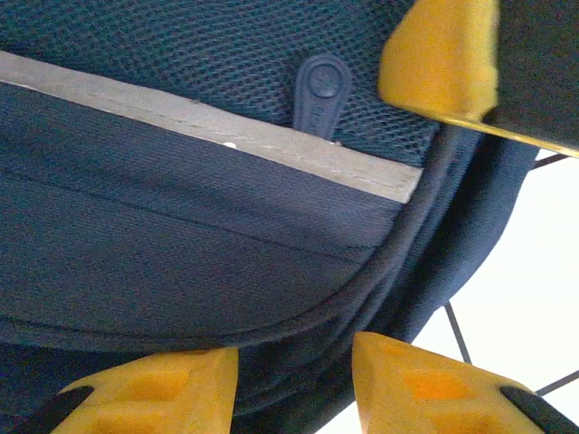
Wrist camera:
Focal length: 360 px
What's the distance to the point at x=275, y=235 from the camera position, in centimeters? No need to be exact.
9
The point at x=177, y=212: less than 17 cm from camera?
yep
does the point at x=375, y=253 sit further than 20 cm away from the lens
nope
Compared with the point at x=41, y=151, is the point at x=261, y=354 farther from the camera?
yep
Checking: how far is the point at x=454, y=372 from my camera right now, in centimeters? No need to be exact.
7
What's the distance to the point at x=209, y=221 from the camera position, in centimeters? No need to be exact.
8
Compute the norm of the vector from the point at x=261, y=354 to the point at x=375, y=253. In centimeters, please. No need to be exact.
4
